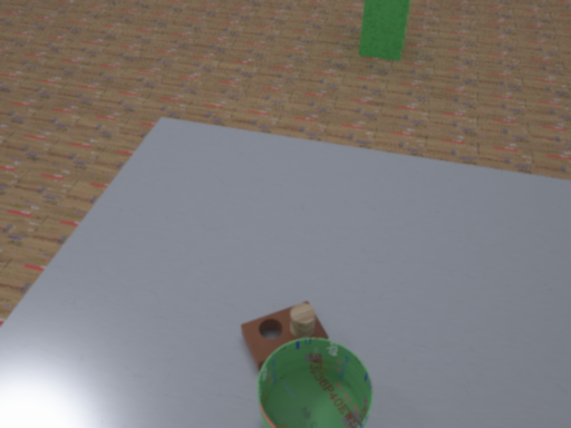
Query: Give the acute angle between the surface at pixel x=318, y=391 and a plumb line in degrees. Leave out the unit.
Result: 90
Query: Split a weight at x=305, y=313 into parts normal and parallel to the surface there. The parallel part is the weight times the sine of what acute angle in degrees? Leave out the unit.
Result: 0
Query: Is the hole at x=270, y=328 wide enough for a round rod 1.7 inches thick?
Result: No.
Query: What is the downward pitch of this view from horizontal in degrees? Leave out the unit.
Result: 43
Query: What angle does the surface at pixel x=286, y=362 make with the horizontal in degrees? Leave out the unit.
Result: 84
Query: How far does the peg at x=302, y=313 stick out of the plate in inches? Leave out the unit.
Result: 1.2
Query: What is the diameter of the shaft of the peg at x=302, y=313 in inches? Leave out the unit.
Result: 1.1
